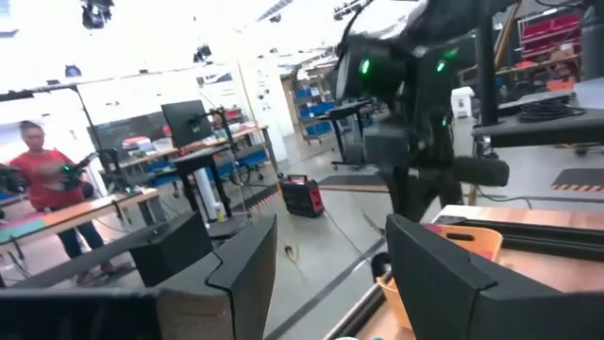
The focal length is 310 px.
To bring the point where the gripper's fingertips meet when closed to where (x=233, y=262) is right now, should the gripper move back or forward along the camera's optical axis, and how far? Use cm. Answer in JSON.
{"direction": "back", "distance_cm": 4.1}

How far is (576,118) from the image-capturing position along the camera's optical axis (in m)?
0.767

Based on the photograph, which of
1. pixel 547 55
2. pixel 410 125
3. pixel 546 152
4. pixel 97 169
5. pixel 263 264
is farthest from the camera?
pixel 547 55

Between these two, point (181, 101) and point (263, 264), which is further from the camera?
point (181, 101)

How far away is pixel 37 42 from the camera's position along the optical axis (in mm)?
3592

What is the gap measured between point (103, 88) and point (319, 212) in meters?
3.444

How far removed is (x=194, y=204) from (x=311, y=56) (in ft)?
11.702

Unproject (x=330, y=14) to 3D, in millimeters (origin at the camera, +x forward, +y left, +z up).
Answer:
(5278, -453, 2742)

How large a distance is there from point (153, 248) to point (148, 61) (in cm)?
353.3

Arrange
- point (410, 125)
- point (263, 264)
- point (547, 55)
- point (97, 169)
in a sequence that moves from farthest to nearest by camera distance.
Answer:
point (547, 55), point (97, 169), point (410, 125), point (263, 264)

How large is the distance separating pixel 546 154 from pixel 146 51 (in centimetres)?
530.6

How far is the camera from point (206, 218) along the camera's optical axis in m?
3.621

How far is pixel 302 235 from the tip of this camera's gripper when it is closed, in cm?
288.6

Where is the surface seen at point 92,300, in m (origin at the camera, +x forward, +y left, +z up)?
(0.034, 0.024, -0.015)

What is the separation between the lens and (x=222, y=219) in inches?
140.02

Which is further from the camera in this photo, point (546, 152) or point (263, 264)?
point (546, 152)

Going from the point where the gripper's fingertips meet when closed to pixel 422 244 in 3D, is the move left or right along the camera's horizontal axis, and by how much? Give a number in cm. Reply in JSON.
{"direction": "right", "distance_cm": 2.1}

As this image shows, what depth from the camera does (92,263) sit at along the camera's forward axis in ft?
7.242

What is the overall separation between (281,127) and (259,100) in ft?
2.022

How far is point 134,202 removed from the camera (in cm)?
236.7

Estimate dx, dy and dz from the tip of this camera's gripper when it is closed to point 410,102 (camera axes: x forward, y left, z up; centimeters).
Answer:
(22.9, -10.7, 9.7)

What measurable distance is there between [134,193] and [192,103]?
3.625 ft

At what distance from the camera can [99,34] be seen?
402.6 cm

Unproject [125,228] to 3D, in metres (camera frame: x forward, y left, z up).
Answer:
(2.813, 1.656, -0.512)

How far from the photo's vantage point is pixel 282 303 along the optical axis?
6.627ft

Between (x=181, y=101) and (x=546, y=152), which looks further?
(x=546, y=152)

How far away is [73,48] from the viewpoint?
3.870 m
